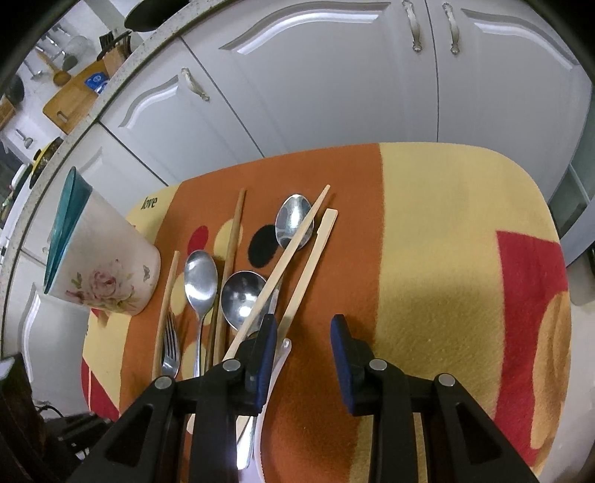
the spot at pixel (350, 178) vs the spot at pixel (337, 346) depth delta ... 8 cm
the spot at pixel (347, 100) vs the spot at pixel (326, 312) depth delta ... 23 cm
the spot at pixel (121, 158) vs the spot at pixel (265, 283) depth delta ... 40 cm
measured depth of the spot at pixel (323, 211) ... 17 cm
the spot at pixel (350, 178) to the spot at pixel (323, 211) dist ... 4 cm
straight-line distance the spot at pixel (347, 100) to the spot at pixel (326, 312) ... 43 cm
